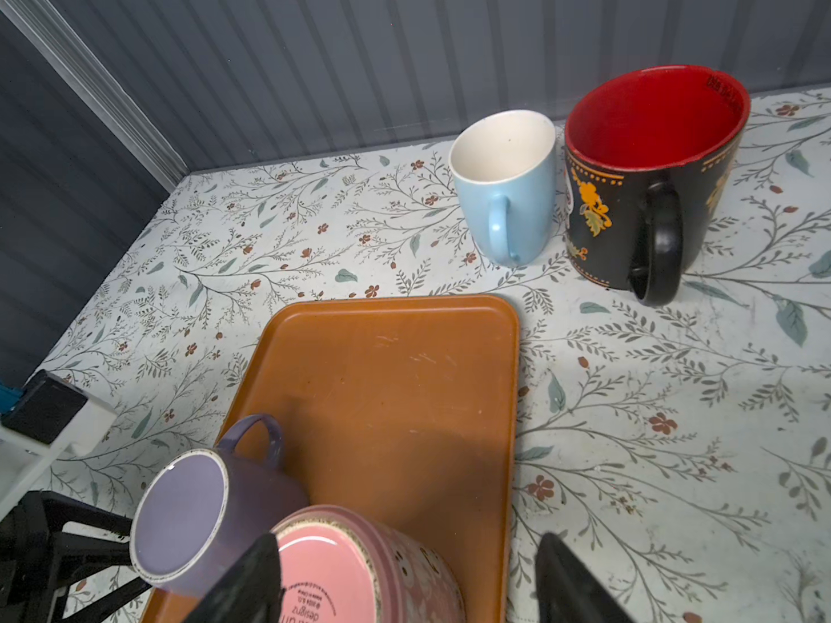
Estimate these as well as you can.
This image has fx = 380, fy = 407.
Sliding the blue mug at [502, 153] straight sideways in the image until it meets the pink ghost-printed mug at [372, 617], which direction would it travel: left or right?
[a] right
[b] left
b
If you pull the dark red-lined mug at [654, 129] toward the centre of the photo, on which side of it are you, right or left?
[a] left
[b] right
a
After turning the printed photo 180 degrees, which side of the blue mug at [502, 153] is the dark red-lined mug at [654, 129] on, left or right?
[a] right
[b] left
b
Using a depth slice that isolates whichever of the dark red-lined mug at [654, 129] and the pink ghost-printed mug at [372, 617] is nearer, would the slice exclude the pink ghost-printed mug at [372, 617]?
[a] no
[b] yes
a
